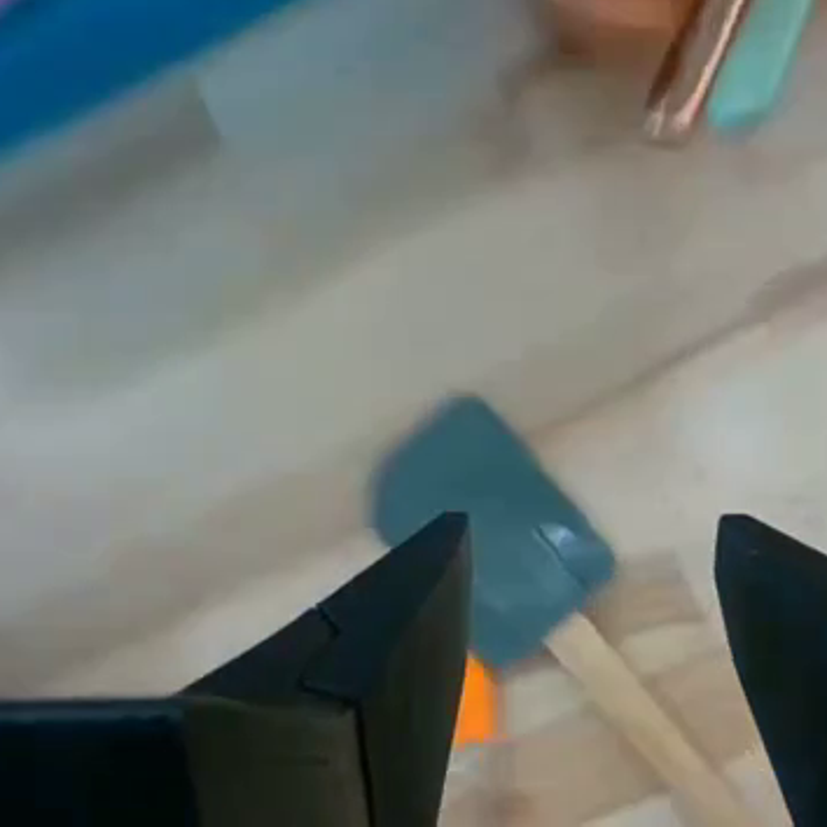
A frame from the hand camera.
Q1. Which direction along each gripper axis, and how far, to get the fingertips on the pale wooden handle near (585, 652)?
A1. Right 10 mm, down 122 mm, forward 135 mm.

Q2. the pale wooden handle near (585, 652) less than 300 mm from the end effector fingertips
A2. Yes.

